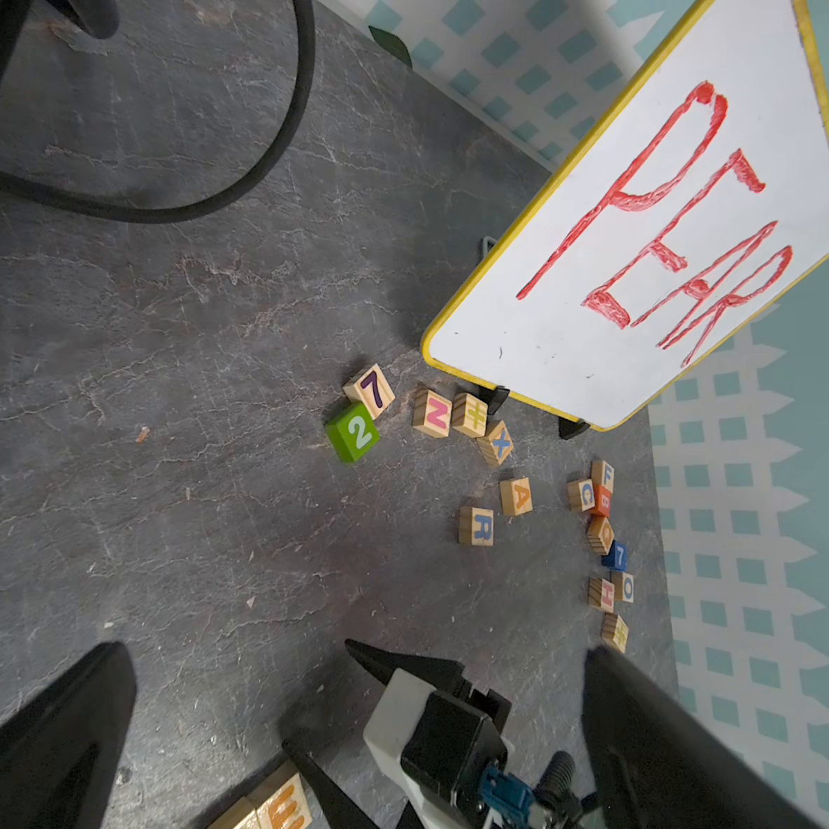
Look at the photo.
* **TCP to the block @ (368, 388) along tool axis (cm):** 24.8
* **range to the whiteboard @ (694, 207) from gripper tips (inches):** 15.6
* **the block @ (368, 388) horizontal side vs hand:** right
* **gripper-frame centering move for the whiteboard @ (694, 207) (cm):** right 25.0, up 5.5
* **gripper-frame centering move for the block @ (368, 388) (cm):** right 1.2, down 5.5
